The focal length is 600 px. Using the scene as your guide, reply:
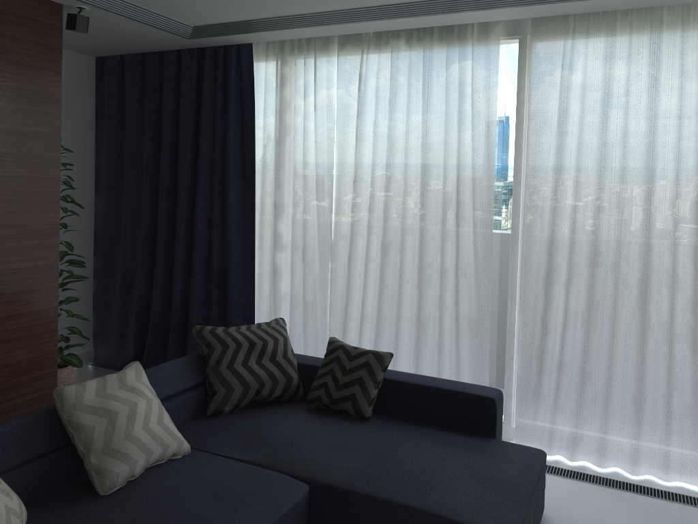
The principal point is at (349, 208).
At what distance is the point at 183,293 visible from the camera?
4.66 metres

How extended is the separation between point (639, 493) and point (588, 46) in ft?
7.90

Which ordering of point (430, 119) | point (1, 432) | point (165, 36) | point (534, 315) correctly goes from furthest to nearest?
point (165, 36)
point (430, 119)
point (534, 315)
point (1, 432)

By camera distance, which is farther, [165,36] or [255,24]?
[165,36]

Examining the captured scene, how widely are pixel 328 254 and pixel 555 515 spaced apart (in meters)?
2.07

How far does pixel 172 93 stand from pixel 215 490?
3.14 metres

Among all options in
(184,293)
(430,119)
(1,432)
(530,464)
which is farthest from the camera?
(184,293)

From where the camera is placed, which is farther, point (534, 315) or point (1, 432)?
point (534, 315)

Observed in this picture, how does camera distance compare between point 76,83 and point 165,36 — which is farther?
point 76,83

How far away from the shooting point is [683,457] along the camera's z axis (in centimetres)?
324

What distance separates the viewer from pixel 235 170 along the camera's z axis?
443cm

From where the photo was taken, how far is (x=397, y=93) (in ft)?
12.9

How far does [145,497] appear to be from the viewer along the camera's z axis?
2.32 m

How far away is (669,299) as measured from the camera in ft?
10.6

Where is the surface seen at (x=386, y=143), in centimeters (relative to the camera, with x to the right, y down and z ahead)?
(25, -43, 401)

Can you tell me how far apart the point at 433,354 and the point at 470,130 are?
145 cm

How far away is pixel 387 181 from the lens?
3939 millimetres

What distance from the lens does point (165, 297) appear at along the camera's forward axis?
15.6ft

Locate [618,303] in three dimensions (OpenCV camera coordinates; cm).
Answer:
(150, 53, 334)

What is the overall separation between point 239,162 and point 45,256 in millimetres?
1487

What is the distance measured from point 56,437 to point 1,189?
145cm

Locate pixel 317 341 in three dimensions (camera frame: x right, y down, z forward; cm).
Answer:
(-22, 94, 425)

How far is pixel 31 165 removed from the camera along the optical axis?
3365 mm
